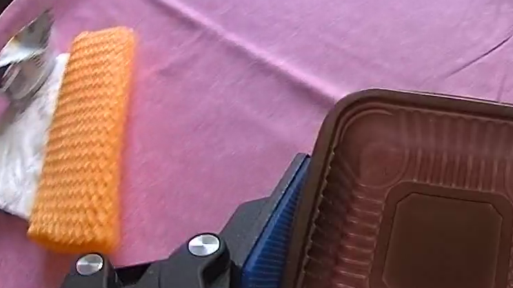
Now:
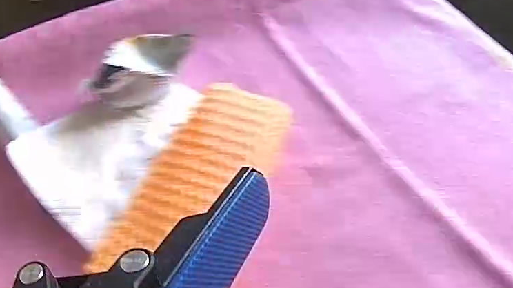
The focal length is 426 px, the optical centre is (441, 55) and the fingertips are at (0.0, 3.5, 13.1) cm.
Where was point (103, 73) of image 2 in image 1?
out of view
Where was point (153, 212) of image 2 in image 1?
[55, 161]
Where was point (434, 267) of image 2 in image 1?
[275, 114]
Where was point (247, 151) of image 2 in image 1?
[103, 78]
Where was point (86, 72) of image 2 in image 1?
out of view
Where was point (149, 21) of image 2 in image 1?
[26, 16]
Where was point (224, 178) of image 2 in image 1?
[92, 107]
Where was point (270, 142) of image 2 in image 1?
[123, 63]
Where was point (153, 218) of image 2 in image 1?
[55, 165]
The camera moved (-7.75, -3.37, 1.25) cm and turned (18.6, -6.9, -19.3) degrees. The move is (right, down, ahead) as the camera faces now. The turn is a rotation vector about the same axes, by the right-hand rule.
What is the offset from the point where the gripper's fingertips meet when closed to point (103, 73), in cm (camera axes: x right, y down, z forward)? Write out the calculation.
Match in image 1: out of view, so can't triangulate
Depth by eye ~ 18.9 cm
Right of the camera ~ -19.6 cm
Down from the camera ~ 1.0 cm
From the fingertips = (right, down, depth) - fingertips = (-19.6, 1.0, 18.9) - (0.0, 3.5, 13.1) = (-19.6, -2.5, 5.8) cm
Between the fingers? no
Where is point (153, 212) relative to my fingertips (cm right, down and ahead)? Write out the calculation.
Match in image 1: (55, 161)
Lens distortion: too large to triangulate
Depth by eye ~ 15.0 cm
Right of the camera ~ -13.0 cm
Down from the camera ~ 7.1 cm
From the fingertips = (right, down, depth) - fingertips = (-13.0, 7.1, 15.0) - (0.0, 3.5, 13.1) = (-13.0, 3.6, 1.9) cm
Between the fingers? no
